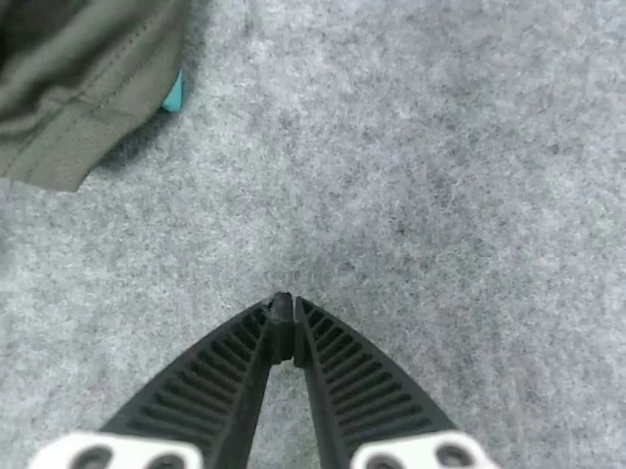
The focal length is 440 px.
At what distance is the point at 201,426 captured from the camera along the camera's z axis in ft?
0.259

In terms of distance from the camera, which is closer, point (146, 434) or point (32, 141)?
point (146, 434)

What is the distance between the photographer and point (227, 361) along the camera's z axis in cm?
10.4

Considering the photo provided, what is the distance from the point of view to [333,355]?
4.26 inches

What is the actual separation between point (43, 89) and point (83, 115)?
0.018 meters

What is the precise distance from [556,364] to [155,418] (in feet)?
0.422

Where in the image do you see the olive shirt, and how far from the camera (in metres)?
[68, 88], 0.151 metres

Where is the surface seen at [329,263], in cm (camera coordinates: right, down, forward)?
(0.7, 1.1, 15.2)

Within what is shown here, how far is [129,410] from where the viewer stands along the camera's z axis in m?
0.082

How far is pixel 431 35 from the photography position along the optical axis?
0.516 ft

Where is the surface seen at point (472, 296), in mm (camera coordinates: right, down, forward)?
(56, 22, 150)

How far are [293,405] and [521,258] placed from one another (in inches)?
3.60

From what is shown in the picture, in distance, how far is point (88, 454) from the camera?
68 mm

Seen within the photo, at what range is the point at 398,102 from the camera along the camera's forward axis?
15.6 cm

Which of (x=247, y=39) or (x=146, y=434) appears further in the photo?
(x=247, y=39)

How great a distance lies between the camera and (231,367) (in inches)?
3.89
